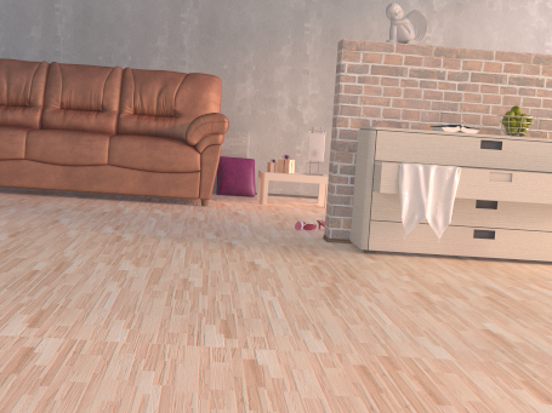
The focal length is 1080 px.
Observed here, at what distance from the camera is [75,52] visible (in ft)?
29.6

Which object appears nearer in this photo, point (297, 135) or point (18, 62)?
point (18, 62)

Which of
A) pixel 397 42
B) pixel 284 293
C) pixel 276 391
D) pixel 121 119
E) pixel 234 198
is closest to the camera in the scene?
pixel 276 391

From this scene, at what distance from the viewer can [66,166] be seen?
7.38 metres

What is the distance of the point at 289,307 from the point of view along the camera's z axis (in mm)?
3444

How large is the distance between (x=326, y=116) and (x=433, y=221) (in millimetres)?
4356

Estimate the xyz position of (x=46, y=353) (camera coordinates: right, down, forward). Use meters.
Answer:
(-0.54, 0.34, 2.54)

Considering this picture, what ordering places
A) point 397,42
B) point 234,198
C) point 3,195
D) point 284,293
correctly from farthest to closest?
point 234,198 → point 3,195 → point 397,42 → point 284,293

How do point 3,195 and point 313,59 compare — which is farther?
point 313,59

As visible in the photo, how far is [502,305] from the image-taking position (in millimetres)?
3786

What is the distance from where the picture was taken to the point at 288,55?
9.15 m

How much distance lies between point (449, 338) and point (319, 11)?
6.39 meters

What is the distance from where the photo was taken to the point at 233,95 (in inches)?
360

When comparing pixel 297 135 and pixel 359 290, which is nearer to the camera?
pixel 359 290

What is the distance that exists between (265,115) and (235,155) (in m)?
0.46

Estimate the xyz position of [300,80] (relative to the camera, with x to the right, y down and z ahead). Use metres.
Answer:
(0.21, -1.08, 9.18)

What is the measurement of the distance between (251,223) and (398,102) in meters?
1.30

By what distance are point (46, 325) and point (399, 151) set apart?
262 cm

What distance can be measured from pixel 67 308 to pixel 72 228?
2.30m

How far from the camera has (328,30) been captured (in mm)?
9156

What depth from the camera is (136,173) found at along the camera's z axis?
7.41 meters

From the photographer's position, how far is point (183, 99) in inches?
319

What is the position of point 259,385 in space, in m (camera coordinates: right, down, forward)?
(-0.04, 0.39, 2.36)
